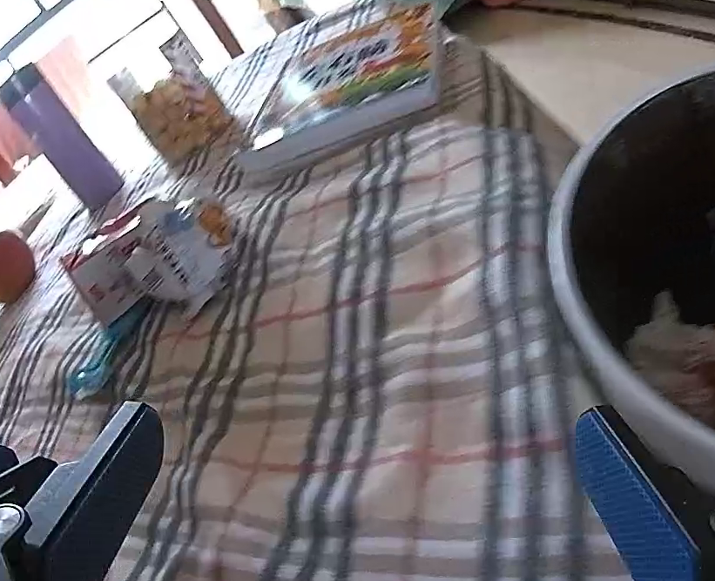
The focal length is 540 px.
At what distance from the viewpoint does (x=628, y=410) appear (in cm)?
13.5

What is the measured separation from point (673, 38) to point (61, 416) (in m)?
1.47

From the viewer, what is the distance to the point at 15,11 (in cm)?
286.4

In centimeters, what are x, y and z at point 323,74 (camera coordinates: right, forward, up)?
(-2.9, 42.0, 17.9)

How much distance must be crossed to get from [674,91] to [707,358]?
123 mm

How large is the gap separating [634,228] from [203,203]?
23.9 cm

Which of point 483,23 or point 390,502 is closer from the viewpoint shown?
point 390,502

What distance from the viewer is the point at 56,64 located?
3.17m

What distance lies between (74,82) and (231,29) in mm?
1632

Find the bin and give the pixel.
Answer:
(630, 356)

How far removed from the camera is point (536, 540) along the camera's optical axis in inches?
5.32

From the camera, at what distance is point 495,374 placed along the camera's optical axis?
178 millimetres

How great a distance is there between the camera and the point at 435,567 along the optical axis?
0.480ft

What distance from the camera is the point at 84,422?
0.978ft

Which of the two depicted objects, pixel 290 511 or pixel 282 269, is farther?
pixel 282 269

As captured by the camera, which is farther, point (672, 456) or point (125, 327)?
point (125, 327)

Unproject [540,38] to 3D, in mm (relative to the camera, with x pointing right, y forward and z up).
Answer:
(546, 1405, 744)

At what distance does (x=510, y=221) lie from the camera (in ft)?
0.68
